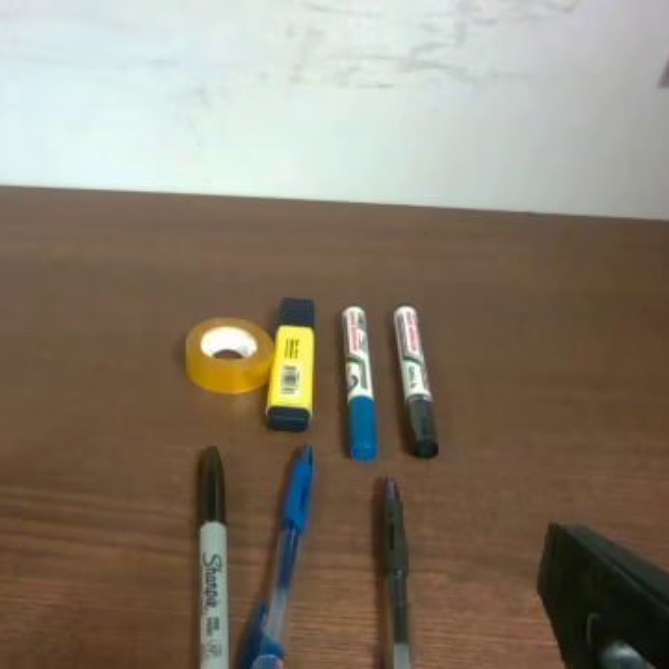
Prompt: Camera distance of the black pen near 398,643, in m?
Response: Approx. 0.243 m

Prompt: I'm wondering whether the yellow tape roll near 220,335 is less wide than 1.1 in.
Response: No

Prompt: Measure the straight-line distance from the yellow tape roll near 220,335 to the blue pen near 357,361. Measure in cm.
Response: Approx. 8.9 cm

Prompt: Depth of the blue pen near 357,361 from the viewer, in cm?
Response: Approx. 37.8 cm

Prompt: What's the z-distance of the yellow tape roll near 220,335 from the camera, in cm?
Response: Approx. 39.1 cm

